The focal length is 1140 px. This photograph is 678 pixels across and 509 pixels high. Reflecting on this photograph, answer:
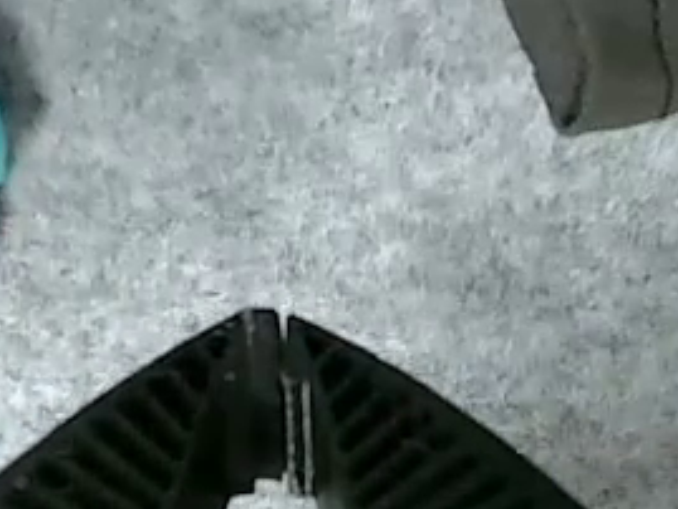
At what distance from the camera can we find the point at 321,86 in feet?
0.532

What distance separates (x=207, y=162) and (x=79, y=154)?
0.062 feet

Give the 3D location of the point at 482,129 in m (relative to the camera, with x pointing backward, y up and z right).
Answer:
(-0.167, 0.018, 0.021)

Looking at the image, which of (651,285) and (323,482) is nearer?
(323,482)

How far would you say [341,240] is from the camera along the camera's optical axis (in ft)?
0.586

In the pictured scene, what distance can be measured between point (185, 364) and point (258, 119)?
52 mm

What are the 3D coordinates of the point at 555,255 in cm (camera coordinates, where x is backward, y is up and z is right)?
(-18.1, 0.0, 3.4)

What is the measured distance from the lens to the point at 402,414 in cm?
11.2

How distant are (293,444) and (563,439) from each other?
94 millimetres

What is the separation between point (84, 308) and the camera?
186 mm

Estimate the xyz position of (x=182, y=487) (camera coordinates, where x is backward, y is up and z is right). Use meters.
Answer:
(-0.104, -0.021, -0.014)

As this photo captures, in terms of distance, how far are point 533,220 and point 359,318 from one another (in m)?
0.033

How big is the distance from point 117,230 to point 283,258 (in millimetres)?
26

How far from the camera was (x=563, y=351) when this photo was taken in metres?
0.193

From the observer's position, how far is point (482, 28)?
15.7 centimetres

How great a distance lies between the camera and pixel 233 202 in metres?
0.174

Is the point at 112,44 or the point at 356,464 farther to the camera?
the point at 112,44

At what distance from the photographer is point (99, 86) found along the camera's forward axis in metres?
0.162

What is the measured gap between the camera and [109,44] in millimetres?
158
